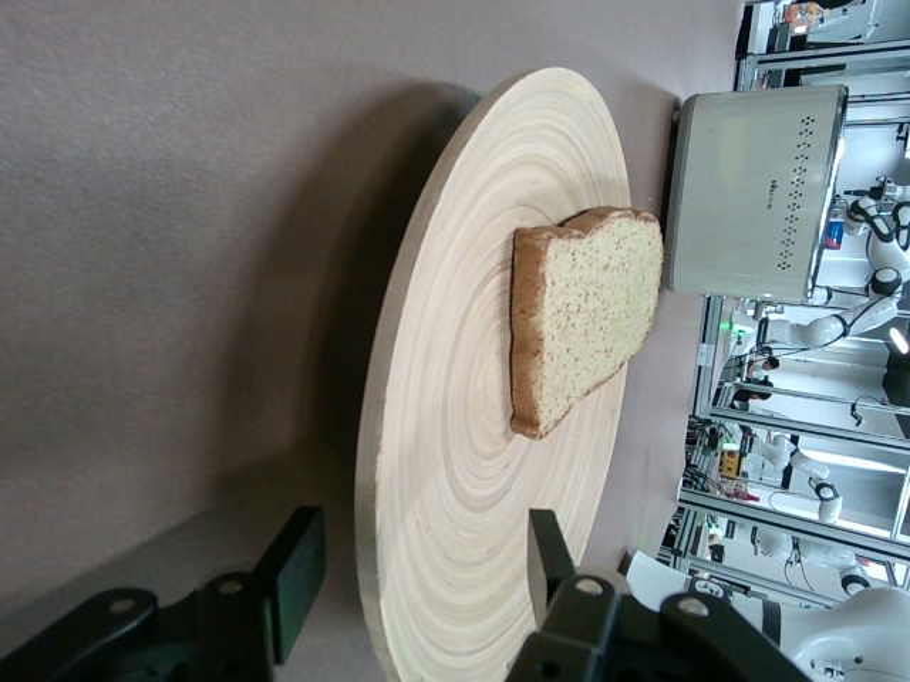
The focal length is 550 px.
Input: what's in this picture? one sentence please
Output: a slice of bread sits on a round wooden board on a grayish table, with a light-colored toaster beside it, black gripper fingers in front, and white robot arms in the background.
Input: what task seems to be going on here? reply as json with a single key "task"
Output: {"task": "picking up a slice of bread from a wooden board, possibly to put it in the toaster"}
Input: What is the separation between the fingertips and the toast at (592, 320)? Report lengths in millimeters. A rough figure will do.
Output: 198
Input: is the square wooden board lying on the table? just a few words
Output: the wooden board is round, not square
